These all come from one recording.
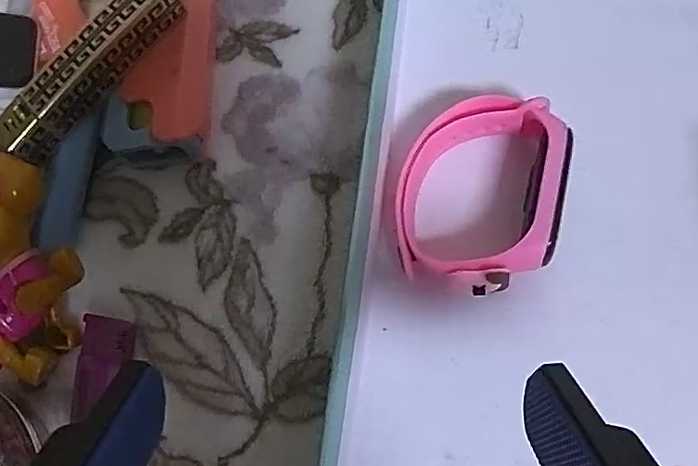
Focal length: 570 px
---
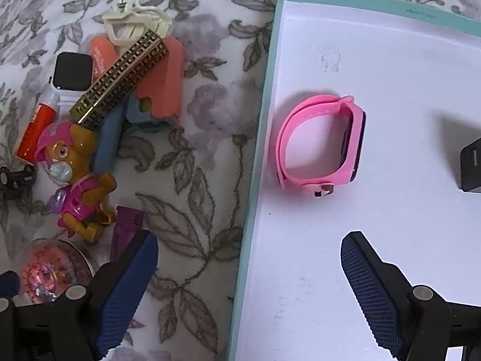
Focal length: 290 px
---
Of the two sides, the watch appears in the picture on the right.
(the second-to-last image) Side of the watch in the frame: right.
